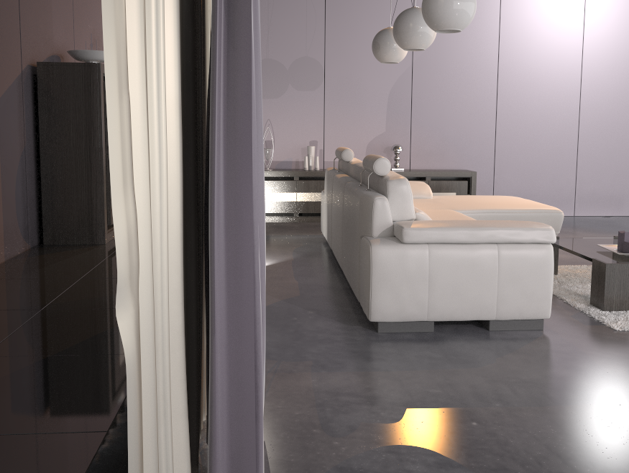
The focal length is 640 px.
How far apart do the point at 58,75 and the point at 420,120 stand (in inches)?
176

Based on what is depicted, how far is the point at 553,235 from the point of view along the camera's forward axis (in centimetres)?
315

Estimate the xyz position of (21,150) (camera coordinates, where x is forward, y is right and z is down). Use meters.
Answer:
(3.57, -1.64, -0.48)

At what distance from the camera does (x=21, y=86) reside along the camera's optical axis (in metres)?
3.54

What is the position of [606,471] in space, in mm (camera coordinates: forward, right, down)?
(1923, 866, 696)

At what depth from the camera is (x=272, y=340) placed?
3.07m

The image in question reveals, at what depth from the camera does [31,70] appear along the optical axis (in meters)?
3.68

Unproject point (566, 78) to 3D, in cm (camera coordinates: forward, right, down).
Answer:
(726, 293, -183)

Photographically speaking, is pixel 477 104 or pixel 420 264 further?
pixel 477 104

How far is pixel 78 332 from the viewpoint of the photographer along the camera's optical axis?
2.23 meters

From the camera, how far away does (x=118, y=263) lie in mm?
1022

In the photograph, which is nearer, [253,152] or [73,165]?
[253,152]

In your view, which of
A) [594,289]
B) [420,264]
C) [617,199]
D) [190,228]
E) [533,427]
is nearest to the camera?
[190,228]

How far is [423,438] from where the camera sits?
2.13 m

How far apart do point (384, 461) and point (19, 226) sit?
8.35 feet

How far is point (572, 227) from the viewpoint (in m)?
6.70

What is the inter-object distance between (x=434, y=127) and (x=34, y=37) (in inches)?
183

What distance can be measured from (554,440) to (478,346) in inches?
35.4

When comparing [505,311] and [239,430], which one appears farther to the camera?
[505,311]

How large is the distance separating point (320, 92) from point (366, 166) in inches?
144

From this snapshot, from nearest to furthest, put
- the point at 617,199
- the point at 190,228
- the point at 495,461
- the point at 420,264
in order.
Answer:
the point at 190,228
the point at 495,461
the point at 420,264
the point at 617,199

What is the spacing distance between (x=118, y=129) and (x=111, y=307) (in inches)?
65.7

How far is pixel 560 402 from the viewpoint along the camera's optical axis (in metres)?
2.40
